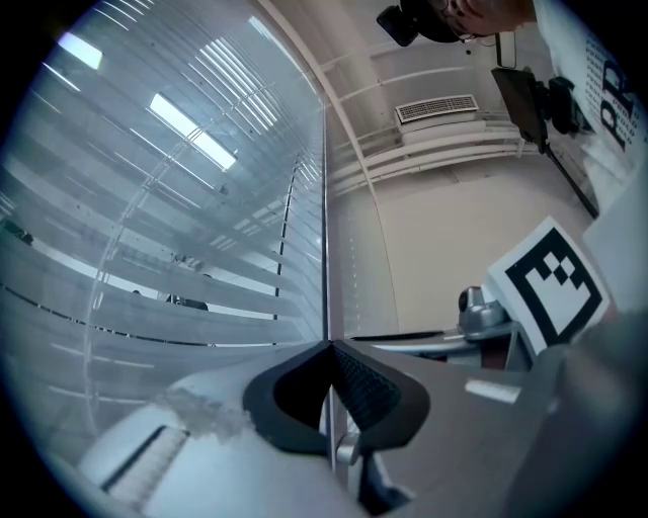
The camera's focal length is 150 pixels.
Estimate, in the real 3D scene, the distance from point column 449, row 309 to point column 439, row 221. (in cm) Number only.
89.2

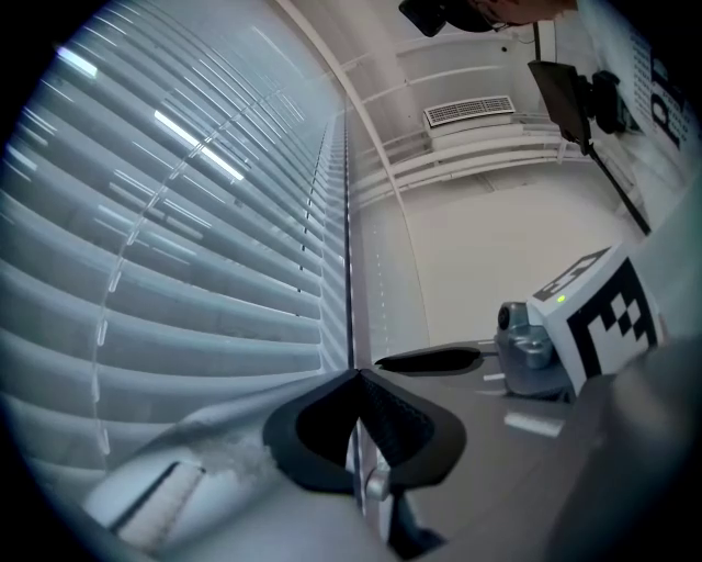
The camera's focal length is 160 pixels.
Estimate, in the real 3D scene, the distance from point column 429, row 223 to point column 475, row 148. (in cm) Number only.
88.3

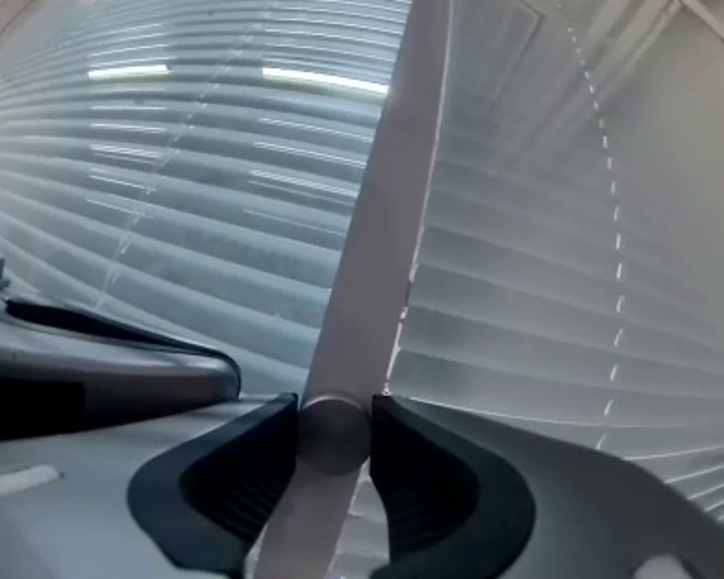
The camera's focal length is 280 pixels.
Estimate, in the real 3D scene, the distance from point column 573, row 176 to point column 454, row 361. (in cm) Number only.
16.2

